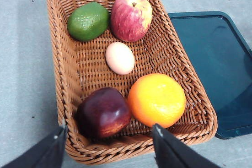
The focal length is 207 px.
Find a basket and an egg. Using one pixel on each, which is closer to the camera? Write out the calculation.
Basket: at (66, 86), depth ≈ 26.5 cm
Egg: at (119, 58), depth ≈ 31.9 cm
Compare the depths: 26.5 < 31.9
Answer: basket
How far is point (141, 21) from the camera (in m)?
0.336
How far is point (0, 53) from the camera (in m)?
0.349
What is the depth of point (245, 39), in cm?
45.0
